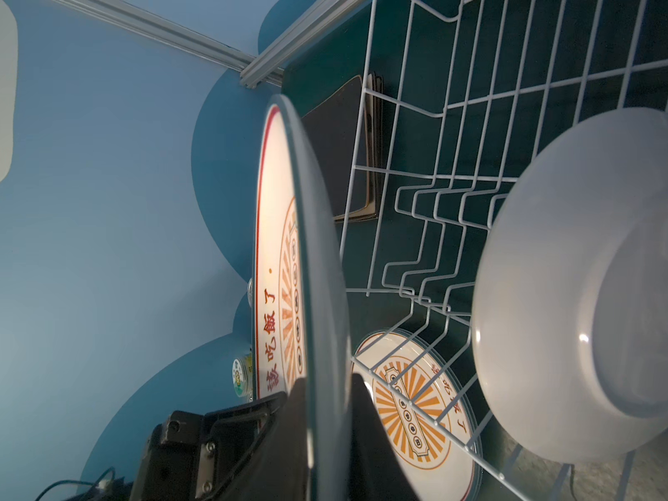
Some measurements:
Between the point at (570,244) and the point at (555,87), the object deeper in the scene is the point at (555,87).
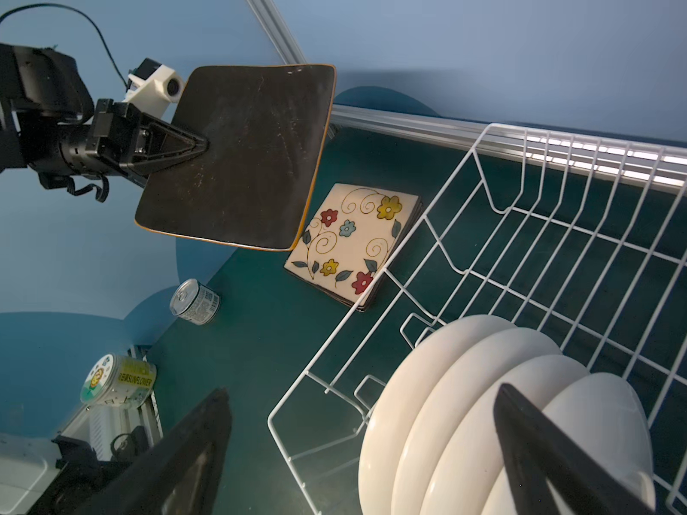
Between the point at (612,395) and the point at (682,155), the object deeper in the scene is the point at (682,155).
